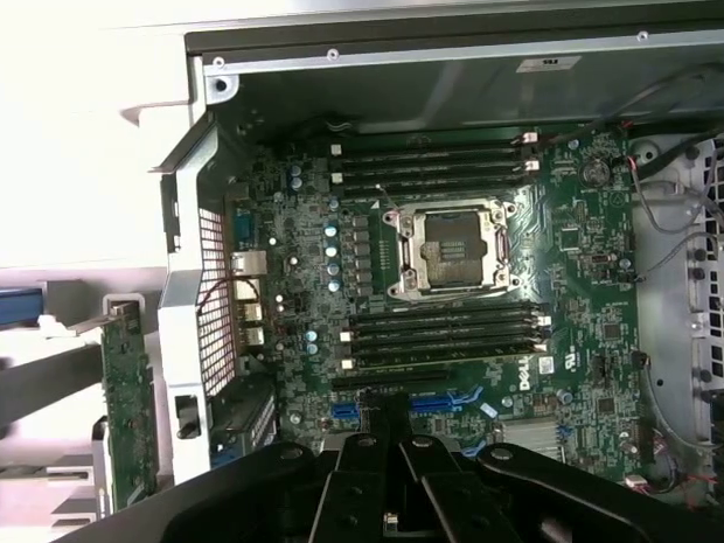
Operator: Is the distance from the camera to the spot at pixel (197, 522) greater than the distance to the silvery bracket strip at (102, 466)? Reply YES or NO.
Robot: NO
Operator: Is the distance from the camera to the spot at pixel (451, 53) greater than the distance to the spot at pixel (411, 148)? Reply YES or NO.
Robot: NO
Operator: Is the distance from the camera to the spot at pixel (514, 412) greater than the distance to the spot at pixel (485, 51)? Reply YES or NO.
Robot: YES
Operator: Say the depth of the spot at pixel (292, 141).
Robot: 34.2 centimetres
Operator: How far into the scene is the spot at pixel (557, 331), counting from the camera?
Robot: 35.4 centimetres
